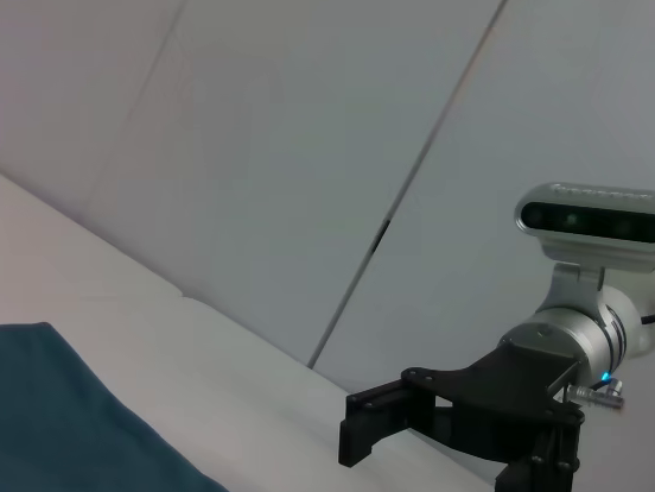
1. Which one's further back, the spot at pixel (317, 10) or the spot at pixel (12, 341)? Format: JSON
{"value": "spot at pixel (317, 10)"}
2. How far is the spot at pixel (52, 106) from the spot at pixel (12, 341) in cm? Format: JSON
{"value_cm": 56.8}
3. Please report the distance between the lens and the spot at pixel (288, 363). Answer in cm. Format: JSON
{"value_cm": 85.7}
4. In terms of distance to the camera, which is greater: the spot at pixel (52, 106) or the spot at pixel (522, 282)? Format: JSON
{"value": "spot at pixel (52, 106)"}
